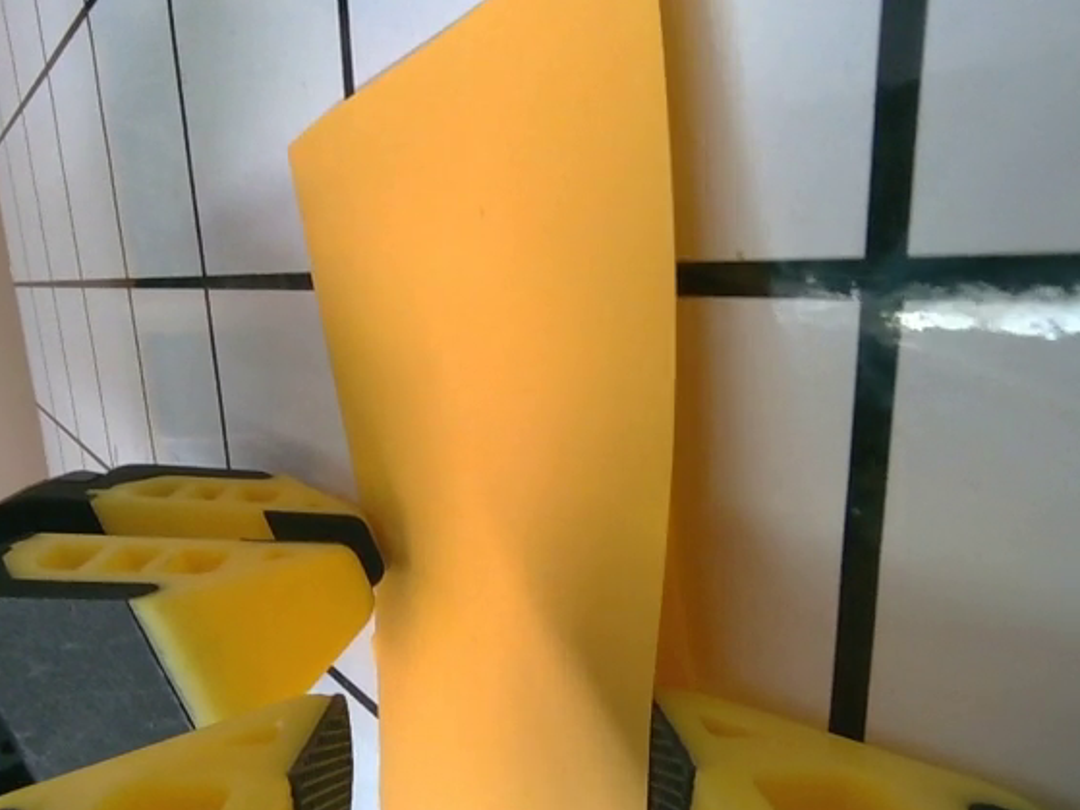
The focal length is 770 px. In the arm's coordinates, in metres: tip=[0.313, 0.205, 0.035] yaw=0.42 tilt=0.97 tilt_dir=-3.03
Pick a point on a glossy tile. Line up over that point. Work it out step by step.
Glossy tile: pixel (132, 14)
Going straight down, the gripper lands at: (611, 678)
Gap right in the image ≈ -0.206 m
Gap up in the image ≈ 0.139 m
Image right, in the arm's axes = (cos(yaw), sin(yaw)) = (cos(0.42), sin(0.42)) = (0.913, 0.408)
Image up, in the arm's axes = (-sin(yaw), cos(yaw)) = (-0.408, 0.913)
Move = gap right × image right + gap up × image up = -0.206 × (0.913, 0.408) + 0.139 × (-0.408, 0.913) = (-0.245, 0.043) m
Goal = tip + move = (0.313, 0.205) + (-0.245, 0.043) = (0.068, 0.248) m
Distance to move = √((-0.245)² + 0.043²) = 0.249 m
Lined up to begin with (within 0.02 m)? 0.249 ≥ 0.02, so no
